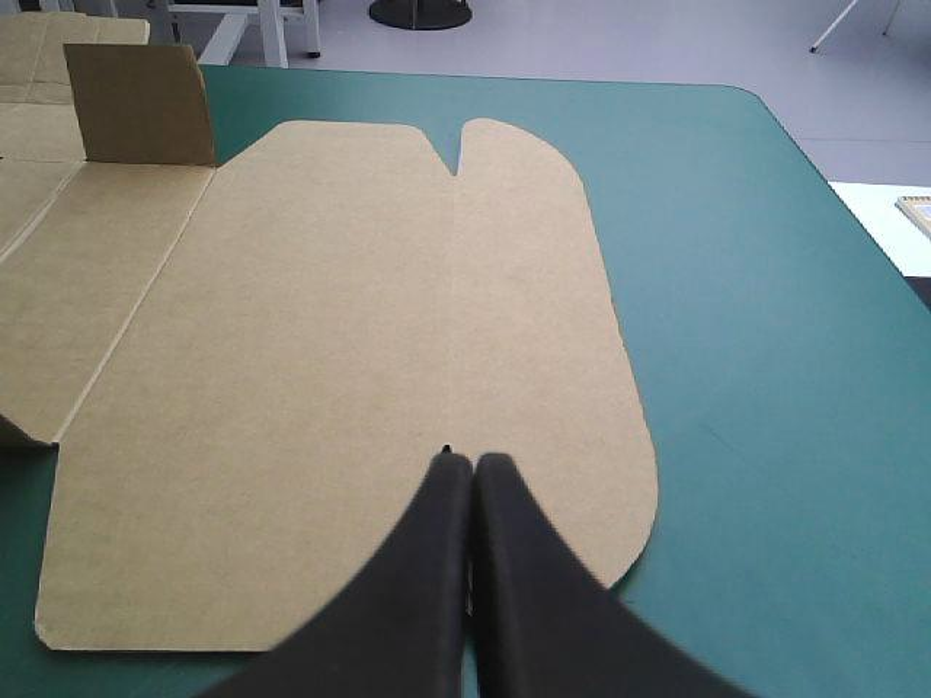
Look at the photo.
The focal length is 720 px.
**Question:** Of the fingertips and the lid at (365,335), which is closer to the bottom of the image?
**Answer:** the fingertips

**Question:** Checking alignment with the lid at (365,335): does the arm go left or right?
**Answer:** left

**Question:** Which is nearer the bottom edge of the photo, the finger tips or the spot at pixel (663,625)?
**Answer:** the spot at pixel (663,625)

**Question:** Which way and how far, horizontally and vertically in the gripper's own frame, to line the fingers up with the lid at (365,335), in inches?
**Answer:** left 2.3 / down 3.1

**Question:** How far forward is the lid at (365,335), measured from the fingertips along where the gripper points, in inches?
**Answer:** 10.6

